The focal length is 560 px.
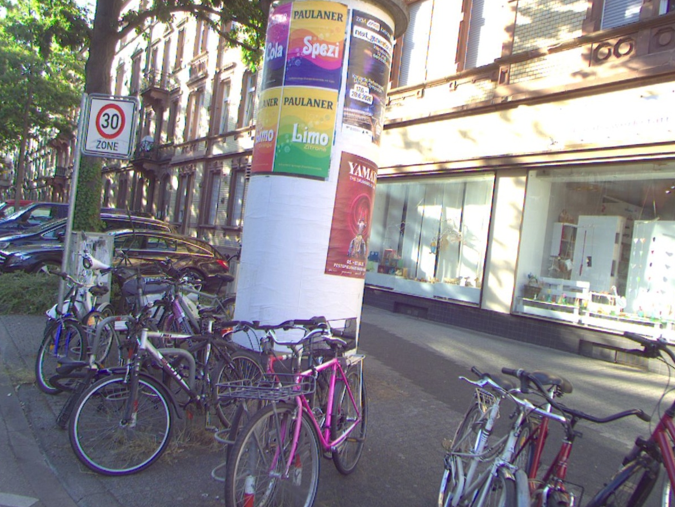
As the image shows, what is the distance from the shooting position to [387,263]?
14061 mm

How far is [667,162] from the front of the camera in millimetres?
8544

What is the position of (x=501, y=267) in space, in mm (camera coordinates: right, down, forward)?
(3232, 269, 10884)

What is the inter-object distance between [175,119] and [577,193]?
22.8m

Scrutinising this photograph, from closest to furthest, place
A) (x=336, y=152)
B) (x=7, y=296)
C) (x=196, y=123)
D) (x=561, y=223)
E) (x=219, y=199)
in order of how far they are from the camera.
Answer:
(x=336, y=152), (x=7, y=296), (x=561, y=223), (x=219, y=199), (x=196, y=123)

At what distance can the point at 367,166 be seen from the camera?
5.80 m

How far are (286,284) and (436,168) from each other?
7543 mm

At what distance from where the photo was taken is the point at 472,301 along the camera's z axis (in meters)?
11.4

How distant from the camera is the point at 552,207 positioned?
11.1 metres

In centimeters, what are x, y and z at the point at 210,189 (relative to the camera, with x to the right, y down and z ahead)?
(-547, -263, 2402)

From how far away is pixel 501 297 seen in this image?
10.8 metres

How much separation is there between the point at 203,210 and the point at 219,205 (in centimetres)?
156

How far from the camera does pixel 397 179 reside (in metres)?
13.7

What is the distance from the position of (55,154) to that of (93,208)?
53.8 metres

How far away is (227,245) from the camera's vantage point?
71.7 feet

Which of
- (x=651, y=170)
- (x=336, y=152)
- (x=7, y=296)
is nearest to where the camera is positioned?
(x=336, y=152)

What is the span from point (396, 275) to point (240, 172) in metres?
10.4

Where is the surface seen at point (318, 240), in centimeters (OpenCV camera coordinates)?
(-19, -12, 557)

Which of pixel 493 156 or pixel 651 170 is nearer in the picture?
pixel 651 170

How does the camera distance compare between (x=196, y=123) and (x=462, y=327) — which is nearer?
(x=462, y=327)

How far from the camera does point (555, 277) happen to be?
11292 mm

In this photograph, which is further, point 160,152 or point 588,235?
point 160,152

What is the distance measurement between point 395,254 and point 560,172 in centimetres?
442
